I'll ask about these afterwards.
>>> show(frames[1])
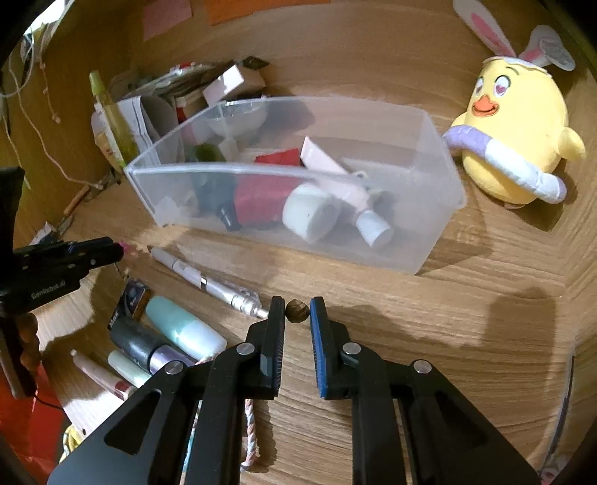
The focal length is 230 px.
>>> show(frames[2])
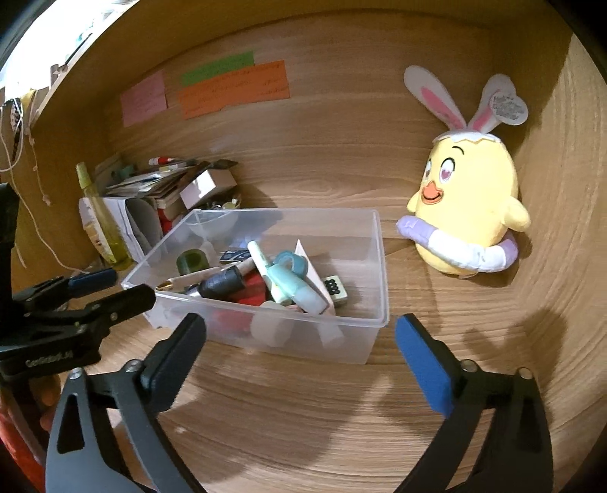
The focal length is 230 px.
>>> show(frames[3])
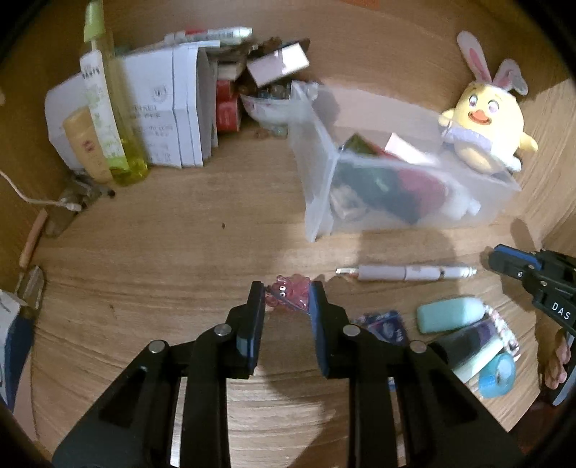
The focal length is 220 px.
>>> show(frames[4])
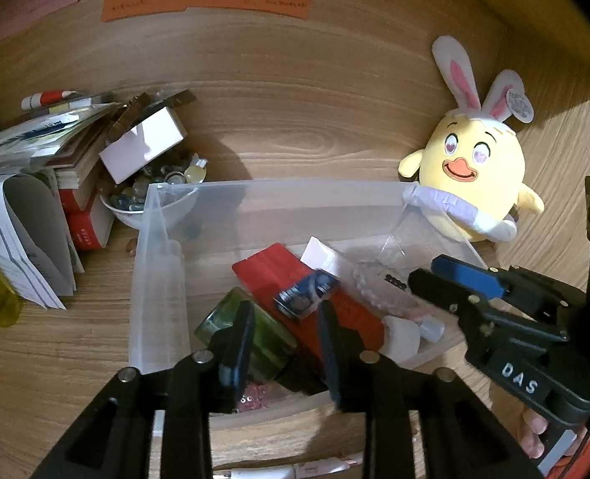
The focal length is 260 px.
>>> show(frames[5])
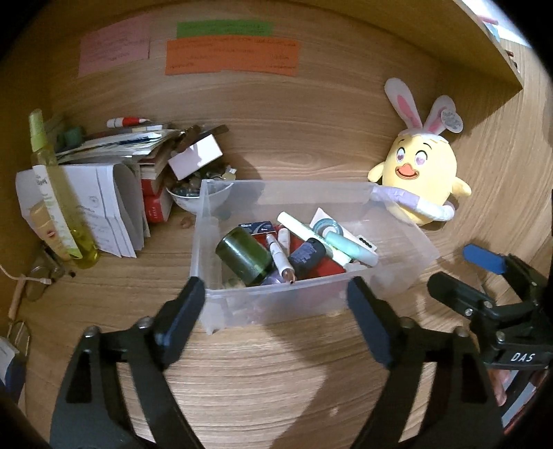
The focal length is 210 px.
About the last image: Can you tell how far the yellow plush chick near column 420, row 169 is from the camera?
0.29 metres
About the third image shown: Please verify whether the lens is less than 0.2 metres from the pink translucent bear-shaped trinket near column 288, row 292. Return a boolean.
true
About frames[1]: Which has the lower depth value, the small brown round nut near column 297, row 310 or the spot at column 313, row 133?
the small brown round nut near column 297, row 310
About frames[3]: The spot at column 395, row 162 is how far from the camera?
0.12 metres
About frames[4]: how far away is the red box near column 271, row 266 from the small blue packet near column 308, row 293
0.05 metres
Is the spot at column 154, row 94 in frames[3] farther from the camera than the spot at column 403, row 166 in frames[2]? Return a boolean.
false
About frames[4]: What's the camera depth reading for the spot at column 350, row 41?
0.22 metres
